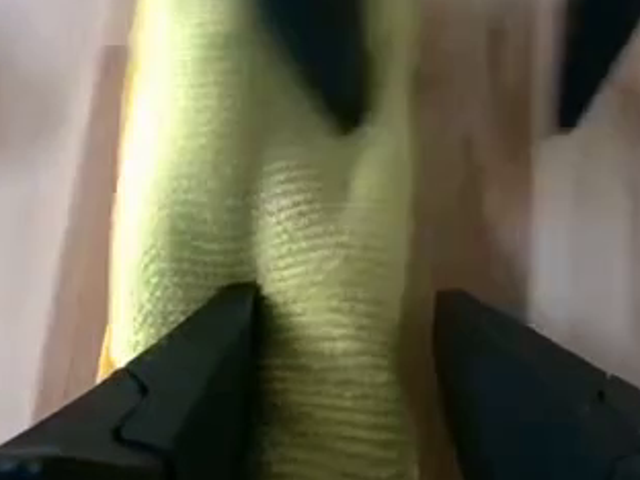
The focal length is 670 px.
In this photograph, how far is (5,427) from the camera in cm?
11.8

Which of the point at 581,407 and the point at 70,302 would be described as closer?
the point at 581,407

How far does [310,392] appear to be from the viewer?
10.0 cm

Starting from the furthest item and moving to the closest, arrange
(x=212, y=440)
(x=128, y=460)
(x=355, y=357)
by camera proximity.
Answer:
1. (x=355, y=357)
2. (x=212, y=440)
3. (x=128, y=460)

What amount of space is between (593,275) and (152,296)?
0.07 m

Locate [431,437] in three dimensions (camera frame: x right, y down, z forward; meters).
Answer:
(0.018, 0.031, 0.108)

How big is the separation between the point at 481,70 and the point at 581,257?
1.43 inches

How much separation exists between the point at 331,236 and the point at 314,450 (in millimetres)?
32

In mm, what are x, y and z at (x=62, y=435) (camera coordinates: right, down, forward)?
(-23, 18, 60)

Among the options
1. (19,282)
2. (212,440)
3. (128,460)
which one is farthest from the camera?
(19,282)

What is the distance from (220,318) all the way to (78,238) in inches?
1.79

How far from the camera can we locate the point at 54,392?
0.12 m

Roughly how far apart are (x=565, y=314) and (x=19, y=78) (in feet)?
0.37

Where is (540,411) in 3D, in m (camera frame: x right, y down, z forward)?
(0.023, 0.018, 0.072)

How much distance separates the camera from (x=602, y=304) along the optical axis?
0.352 ft

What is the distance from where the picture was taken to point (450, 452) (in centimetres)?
10.6

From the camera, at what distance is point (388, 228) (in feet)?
0.35

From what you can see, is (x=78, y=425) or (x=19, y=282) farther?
(x=19, y=282)

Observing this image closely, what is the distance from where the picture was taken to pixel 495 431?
0.275 ft

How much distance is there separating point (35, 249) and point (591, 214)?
0.10 metres

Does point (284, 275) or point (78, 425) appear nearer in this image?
point (78, 425)

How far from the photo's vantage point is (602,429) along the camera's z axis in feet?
0.21

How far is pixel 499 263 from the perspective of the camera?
0.11 meters
